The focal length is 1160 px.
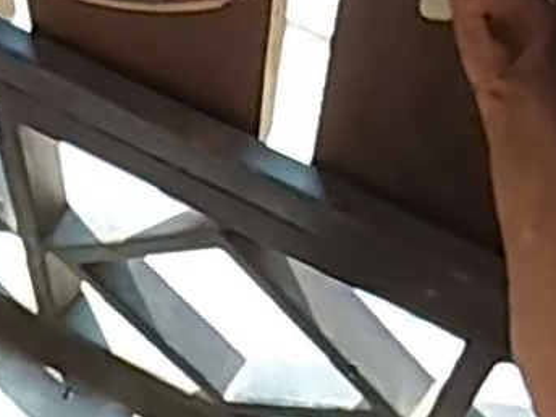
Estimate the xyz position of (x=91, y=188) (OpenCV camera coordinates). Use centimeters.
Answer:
(-18.9, -2.0, 116.7)

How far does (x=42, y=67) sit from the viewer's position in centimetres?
60.5

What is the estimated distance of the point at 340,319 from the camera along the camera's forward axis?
70.7 cm

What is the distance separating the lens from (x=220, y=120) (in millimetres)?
590

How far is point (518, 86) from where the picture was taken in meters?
0.239

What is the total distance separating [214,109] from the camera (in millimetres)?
584

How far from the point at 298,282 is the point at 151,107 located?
15.6cm

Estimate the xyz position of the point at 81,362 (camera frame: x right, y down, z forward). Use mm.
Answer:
(-162, 127, 945)

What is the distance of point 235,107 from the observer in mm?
574

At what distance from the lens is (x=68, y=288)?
36.90 inches

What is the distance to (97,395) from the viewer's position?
3.110 feet

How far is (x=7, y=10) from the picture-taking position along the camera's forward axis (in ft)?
2.154

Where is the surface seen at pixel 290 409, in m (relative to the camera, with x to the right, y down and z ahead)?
(0.008, 0.142, 0.813)
